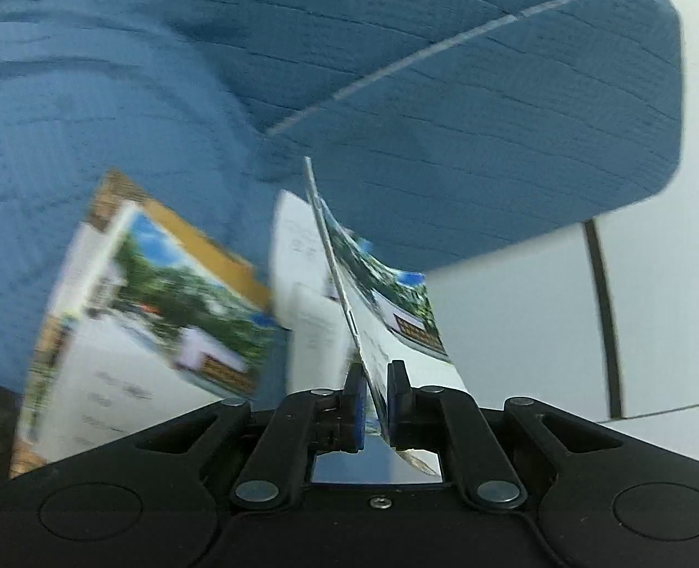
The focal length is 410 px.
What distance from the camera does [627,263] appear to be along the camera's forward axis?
60.0cm

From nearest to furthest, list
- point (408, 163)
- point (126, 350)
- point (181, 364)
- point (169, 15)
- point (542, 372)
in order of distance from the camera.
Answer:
point (126, 350)
point (181, 364)
point (169, 15)
point (408, 163)
point (542, 372)

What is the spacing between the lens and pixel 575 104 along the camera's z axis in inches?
16.15

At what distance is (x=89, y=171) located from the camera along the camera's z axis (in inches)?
11.58

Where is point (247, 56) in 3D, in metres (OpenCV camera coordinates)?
(-0.127, -0.272, 0.425)

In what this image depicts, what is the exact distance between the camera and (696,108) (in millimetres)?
552

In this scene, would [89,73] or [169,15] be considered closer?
[89,73]

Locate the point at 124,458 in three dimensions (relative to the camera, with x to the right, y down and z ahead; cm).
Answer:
(-4.4, 3.3, 6.5)

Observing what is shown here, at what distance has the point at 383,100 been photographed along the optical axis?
0.428m

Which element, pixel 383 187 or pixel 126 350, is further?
pixel 383 187

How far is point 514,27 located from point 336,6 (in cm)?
19.2

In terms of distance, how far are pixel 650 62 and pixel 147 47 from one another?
578mm

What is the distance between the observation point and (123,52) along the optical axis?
323 mm

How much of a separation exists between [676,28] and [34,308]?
2.220 feet

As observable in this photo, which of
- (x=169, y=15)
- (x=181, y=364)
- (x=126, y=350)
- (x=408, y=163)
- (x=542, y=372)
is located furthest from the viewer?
(x=542, y=372)

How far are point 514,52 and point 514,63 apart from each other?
1.3 cm

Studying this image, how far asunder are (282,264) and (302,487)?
44.4 cm

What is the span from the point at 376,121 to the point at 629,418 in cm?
60.7

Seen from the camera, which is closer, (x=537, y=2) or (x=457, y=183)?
(x=537, y=2)

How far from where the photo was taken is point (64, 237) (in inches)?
10.56

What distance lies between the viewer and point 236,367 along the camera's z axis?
13.82 inches

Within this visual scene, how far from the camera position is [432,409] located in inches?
4.05

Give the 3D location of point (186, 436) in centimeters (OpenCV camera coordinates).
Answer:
(-3.7, 3.4, 8.2)
